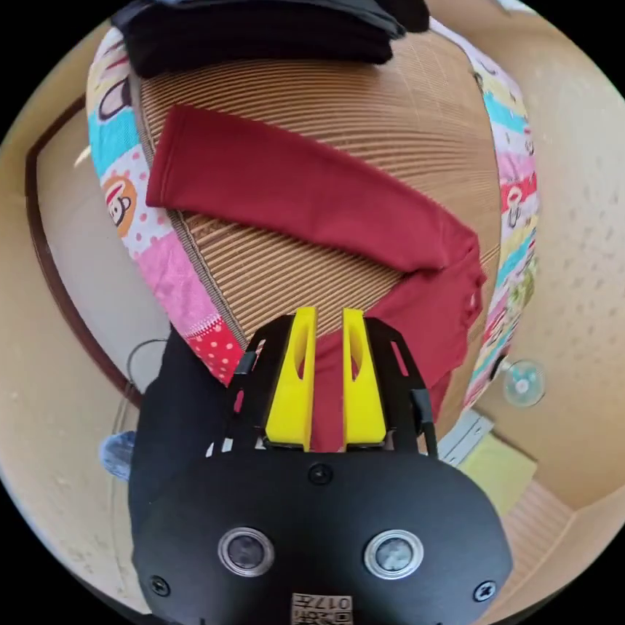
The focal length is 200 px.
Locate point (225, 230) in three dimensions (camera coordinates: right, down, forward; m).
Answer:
(-0.080, -0.074, 0.168)

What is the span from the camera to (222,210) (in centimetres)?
15.6

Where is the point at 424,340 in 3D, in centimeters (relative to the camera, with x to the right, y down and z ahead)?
(21.6, 5.4, 35.6)

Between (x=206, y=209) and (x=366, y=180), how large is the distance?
16.8 centimetres

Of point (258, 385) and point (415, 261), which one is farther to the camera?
point (415, 261)

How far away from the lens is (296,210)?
0.183 metres

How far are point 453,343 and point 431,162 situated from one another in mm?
406

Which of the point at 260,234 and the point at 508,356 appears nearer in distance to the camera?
the point at 260,234

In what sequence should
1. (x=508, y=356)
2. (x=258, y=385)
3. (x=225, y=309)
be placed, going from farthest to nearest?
(x=508, y=356), (x=225, y=309), (x=258, y=385)

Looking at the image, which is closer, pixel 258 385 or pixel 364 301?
pixel 258 385

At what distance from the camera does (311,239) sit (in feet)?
0.659

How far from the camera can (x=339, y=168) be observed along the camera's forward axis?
17.9 centimetres

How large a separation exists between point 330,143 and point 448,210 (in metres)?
0.249

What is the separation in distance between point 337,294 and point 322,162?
0.149m

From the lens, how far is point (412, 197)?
22.4cm

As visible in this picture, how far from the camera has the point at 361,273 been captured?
0.250 metres

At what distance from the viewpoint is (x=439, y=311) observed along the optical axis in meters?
0.345

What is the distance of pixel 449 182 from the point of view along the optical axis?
0.262 m

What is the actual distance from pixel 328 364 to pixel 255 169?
247 mm

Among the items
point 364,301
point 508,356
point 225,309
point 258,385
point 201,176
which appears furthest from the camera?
point 508,356

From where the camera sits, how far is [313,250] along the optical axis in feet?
0.698

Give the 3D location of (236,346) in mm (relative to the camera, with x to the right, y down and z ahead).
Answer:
(-83, 36, 211)
